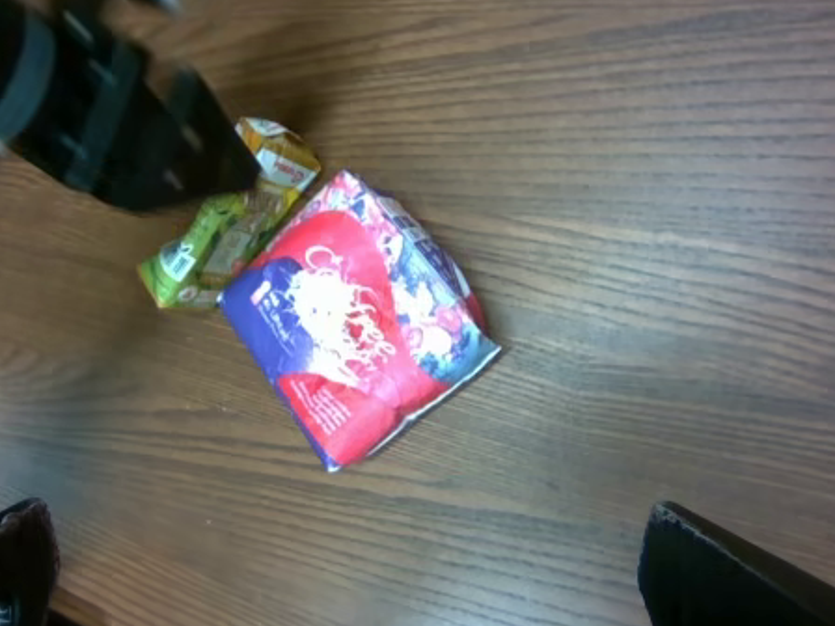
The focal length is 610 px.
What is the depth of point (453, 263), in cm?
34.3
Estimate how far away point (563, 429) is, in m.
0.339
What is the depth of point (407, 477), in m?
0.377
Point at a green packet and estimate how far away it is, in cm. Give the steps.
Pixel: (198, 261)
Edge pixels: (167, 307), (288, 133)
Span in the image = √((288 − 167)² + (307 − 133)²) = 212 px
Physical span ≈ 13.8 cm
Depth = focal length × physical span ÷ span in the image = 610 × 13.8 ÷ 212 = 39.7 cm
